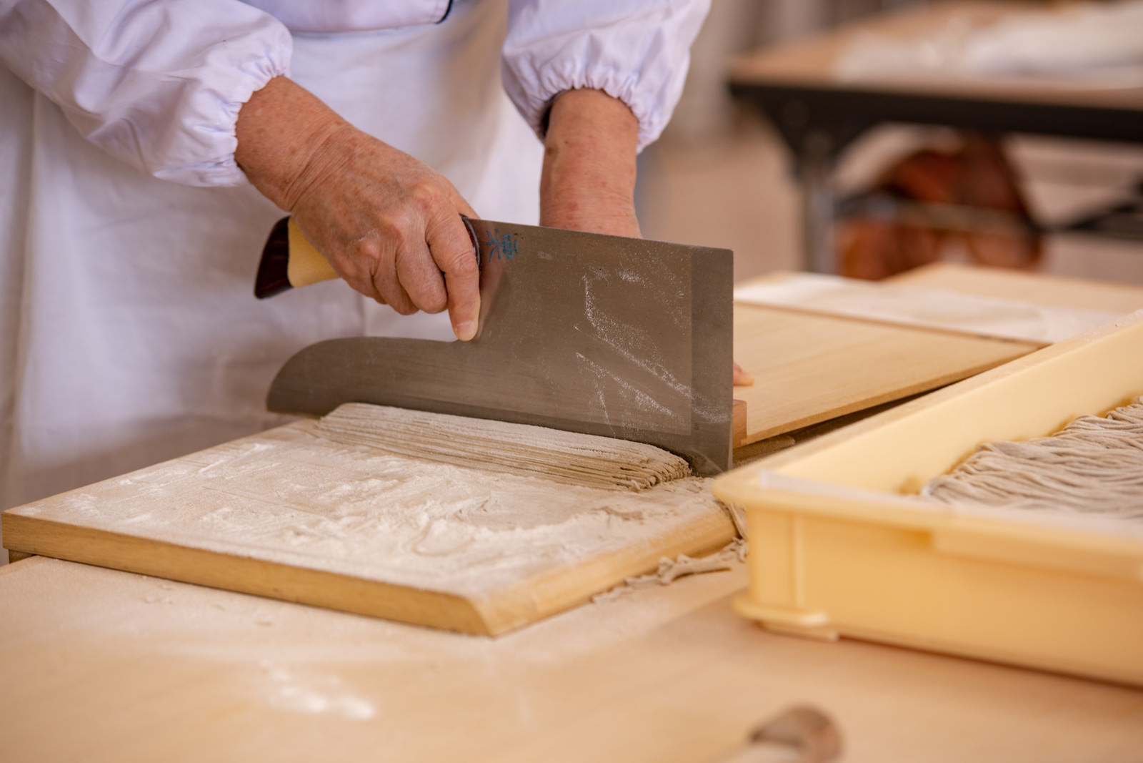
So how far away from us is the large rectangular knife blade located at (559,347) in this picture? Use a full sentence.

The range from the camera to the large rectangular knife blade located at (559,347) is 1142 mm.

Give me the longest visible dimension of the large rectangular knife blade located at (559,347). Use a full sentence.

The longest side of the large rectangular knife blade located at (559,347) is approximately 290 mm.

